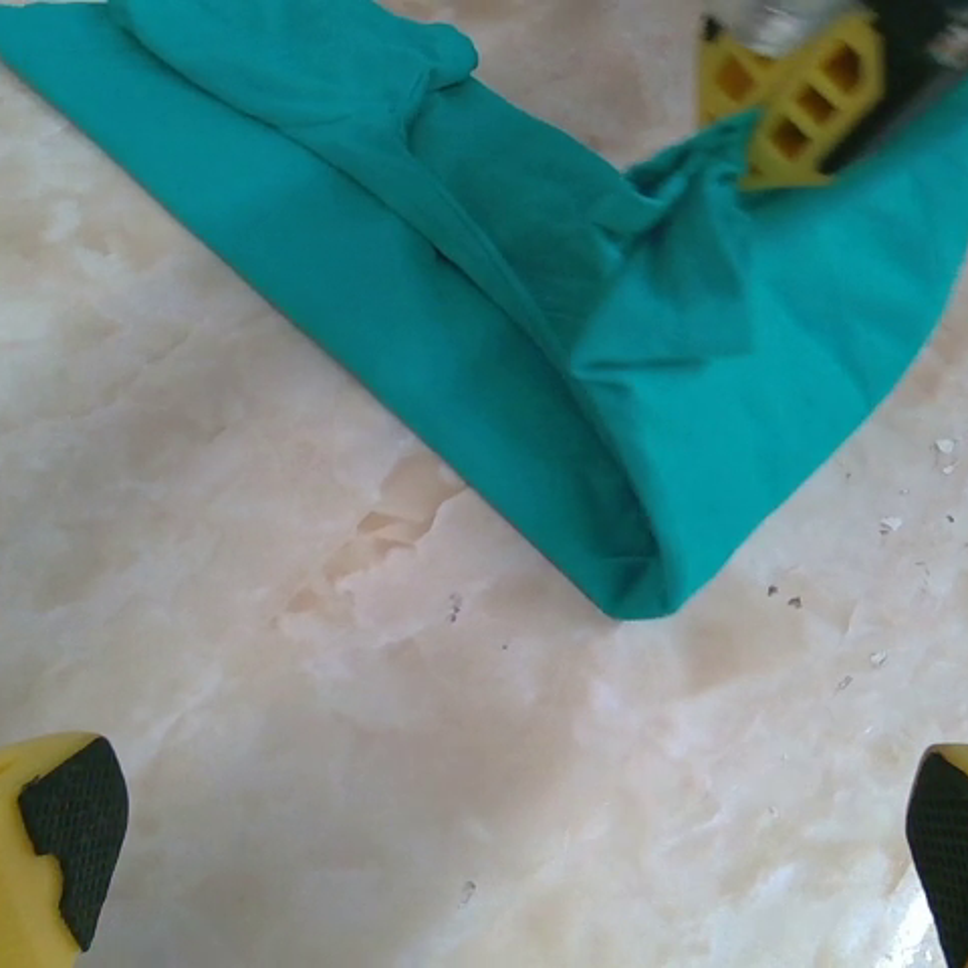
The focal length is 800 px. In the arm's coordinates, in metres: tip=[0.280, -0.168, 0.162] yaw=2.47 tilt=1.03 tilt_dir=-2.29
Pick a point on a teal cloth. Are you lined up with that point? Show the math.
Teal cloth: at (636, 351)
Going straight down, the gripper lands at: (468, 904)
Offset right in the picture: about 0.035 m
Offset up in the picture: about 0.120 m
Picture right, in the arm's axes = (cos(yaw), sin(yaw)) = (cos(2.47), sin(2.47)) = (-0.783, 0.622)
Picture up, in the arm's axes = (-sin(yaw), cos(yaw)) = (-0.622, -0.783)
Move = offset right * picture right + offset up * picture up = 0.035 * (-0.783, 0.622) + 0.120 * (-0.622, -0.783) = (-0.102, -0.072) m
Goal = tip + move = (0.280, -0.168) + (-0.102, -0.072) = (0.178, -0.240) m
Distance to move = sqrt((-0.102)^2 + (-0.072)^2) = 0.125 m
Lined up (within 0.02 m)? 0.125 >= 0.02, so no
